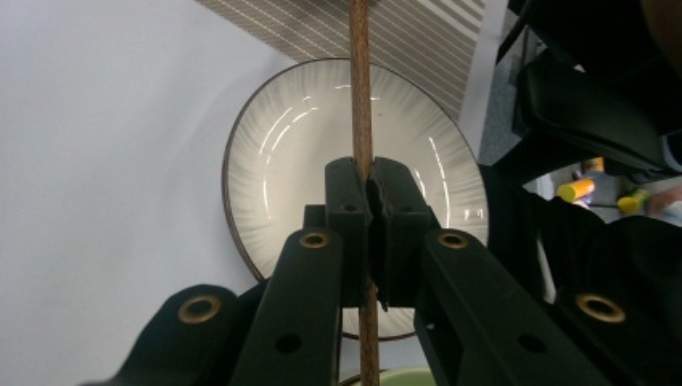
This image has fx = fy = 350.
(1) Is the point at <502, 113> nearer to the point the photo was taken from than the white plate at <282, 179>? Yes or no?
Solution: no
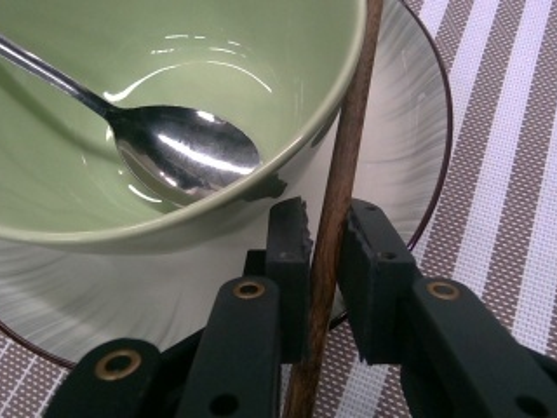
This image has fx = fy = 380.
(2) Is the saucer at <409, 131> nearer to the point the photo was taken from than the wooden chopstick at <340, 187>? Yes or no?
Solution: no
